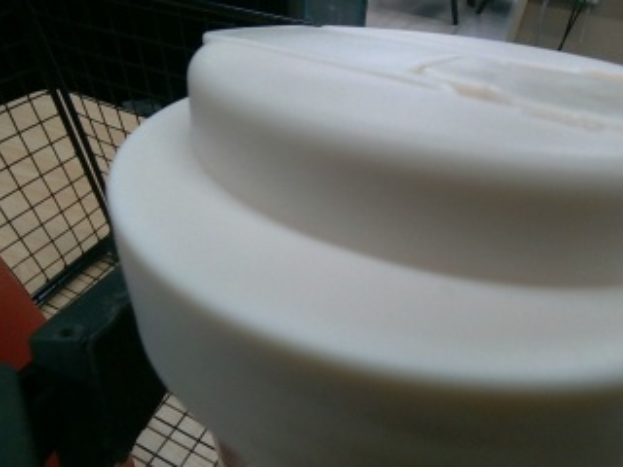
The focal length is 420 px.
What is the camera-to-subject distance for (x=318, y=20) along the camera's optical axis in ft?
4.668

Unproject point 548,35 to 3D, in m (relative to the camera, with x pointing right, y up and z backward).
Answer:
(0.666, 0.558, -1.131)

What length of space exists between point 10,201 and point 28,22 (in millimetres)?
172

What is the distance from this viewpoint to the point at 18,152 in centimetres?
37.6

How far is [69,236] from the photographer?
0.997 feet

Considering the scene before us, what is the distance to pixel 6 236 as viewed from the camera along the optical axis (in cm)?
30.3

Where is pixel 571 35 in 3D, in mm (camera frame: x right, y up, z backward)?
(726, 553, -1116)

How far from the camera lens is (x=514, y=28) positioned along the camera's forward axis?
1182mm

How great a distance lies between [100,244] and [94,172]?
0.191 ft

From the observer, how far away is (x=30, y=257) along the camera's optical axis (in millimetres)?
285

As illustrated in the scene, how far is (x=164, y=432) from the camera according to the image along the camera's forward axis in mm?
207

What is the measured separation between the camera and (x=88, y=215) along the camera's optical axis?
0.311 meters
